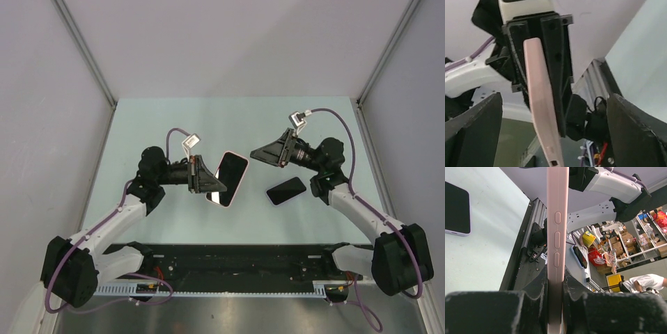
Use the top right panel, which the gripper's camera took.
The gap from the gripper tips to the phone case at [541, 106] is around 0.02 m.
